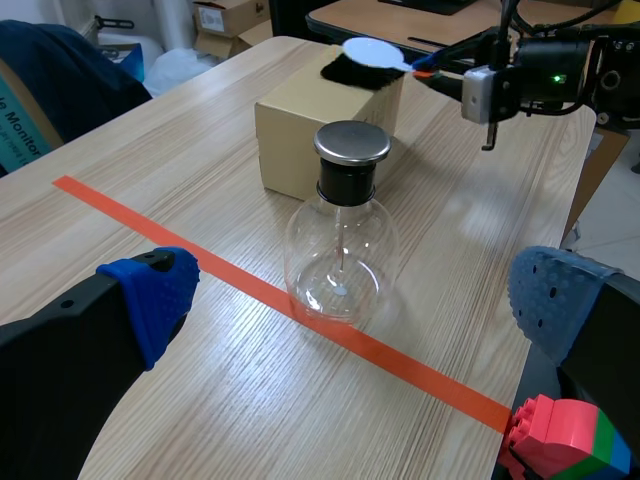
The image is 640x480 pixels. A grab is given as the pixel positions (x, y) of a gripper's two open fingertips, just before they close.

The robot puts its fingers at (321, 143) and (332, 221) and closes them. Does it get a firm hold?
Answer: Yes

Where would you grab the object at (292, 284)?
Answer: [[305, 160], [398, 196]]

